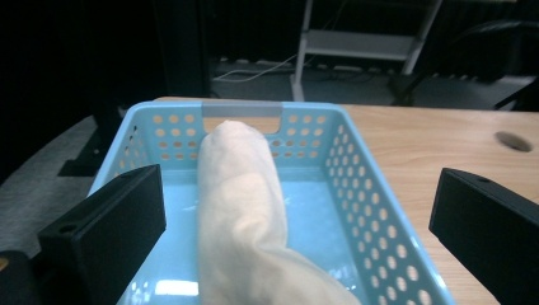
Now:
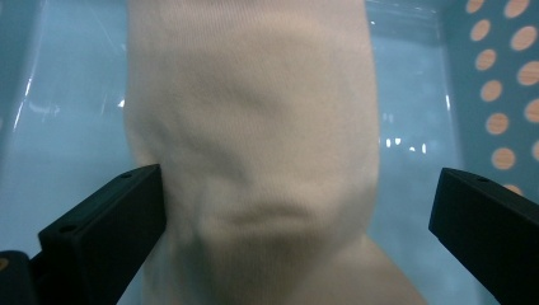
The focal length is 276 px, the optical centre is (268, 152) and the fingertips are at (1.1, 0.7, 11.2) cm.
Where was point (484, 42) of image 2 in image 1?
[333, 176]
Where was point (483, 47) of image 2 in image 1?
[333, 178]
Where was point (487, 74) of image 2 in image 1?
[337, 187]
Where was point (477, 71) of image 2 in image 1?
[335, 187]
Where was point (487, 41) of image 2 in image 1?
[334, 175]
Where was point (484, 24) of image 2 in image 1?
[332, 169]
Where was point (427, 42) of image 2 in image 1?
[318, 180]
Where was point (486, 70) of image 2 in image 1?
[336, 186]
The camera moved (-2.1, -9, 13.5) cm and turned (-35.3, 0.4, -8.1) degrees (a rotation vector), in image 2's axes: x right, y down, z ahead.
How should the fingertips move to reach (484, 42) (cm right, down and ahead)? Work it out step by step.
Same point in image 1: (333, 176)
Lens distortion: small
With the camera's turn undone = (333, 176) rotated by (35.3, -0.4, 8.1) degrees = (349, 2)
Parallax in x = 349 − 484 = -135 px
Pixels from centre = 349 − 268 = 81 px
Depth = (focal length × move right − pixels from centre × move ahead) / parallax = (276 × (-2.1) − 81 × 13.5) / (-135) = (-579.6 − 1093.5) / (-135) = -1673.1 / (-135) = 12.4 cm
Right of the camera = (x − centre x) × depth / focal length = (484 − 268) × 12.4 / 276 = 9.7 cm
Down from the camera = (y − centre y) × depth / focal length = (42 − 152) × 12.4 / 276 = -4.9 cm
Offset = (right, down, depth) − fingertips = (9.7, -4.9, 12.4) − (1.1, 0.7, 11.2) = (8.6, -5.6, 1.2) cm
Between the fingers? no
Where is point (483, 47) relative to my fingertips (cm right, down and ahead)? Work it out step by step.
Same point in image 1: (333, 178)
Lens distortion: small
With the camera's turn undone = (333, 178) rotated by (35.3, -0.4, 8.1) degrees = (348, 5)
Parallax in x = 348 − 483 = -135 px
Pixels from centre = 348 − 268 = 80 px
Depth = (focal length × move right − pixels from centre × move ahead) / parallax = (276 × (-2.1) − 80 × 13.5) / (-135) = (-579.6 − 1080) / (-135) = -1659.6 / (-135) = 12.3 cm
Right of the camera = (x − centre x) × depth / focal length = (483 − 268) × 12.3 / 276 = 9.6 cm
Down from the camera = (y − centre y) × depth / focal length = (47 − 152) × 12.3 / 276 = -4.7 cm
Offset = (right, down, depth) − fingertips = (9.6, -4.7, 12.3) − (1.1, 0.7, 11.2) = (8.5, -5.4, 1.1) cm
Between the fingers? no
